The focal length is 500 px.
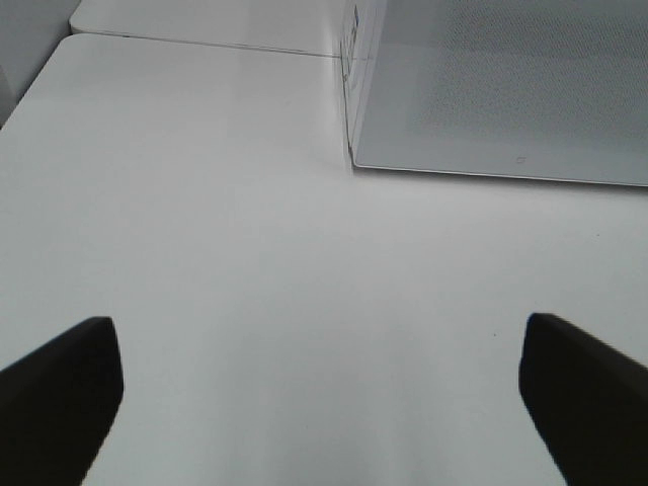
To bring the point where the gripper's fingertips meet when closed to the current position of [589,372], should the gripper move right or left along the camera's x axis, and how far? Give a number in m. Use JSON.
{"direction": "right", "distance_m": 0.051}

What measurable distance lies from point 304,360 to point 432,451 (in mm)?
110

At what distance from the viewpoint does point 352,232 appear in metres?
0.485

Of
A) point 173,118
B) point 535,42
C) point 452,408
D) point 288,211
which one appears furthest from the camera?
point 173,118

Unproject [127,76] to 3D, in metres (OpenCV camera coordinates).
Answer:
(-0.247, -0.183, 0.637)

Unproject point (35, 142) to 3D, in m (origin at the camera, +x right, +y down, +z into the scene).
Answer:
(-0.304, -0.084, 0.536)

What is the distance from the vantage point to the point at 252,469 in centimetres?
32.8

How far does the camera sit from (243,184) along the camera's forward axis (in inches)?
20.39

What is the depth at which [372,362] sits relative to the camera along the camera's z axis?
1.277 feet

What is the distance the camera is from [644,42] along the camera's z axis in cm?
43.4

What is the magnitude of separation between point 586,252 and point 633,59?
0.181 metres

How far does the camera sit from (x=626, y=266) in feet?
1.588

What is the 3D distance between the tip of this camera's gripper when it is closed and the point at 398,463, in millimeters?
260

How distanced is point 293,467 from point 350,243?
0.206m

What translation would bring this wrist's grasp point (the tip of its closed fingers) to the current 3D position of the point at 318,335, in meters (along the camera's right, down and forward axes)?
(-0.003, 0.061, 0.281)

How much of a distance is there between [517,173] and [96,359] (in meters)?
0.515

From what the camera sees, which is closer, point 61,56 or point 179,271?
point 179,271

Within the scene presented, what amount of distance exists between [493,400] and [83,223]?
1.255 feet

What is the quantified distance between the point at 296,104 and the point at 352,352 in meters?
0.346

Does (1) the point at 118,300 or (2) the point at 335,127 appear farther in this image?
(2) the point at 335,127

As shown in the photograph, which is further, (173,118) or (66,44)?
(66,44)

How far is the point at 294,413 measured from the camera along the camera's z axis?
1.169ft

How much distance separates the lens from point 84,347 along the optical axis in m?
0.103

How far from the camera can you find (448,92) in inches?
18.16

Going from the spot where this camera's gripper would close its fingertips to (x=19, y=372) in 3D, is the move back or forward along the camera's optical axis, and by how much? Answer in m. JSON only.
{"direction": "back", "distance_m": 0.031}

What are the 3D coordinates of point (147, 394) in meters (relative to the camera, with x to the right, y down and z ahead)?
(-0.124, 0.123, 0.357)

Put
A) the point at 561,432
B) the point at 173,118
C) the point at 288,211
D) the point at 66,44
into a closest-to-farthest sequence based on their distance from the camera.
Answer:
the point at 561,432
the point at 288,211
the point at 173,118
the point at 66,44
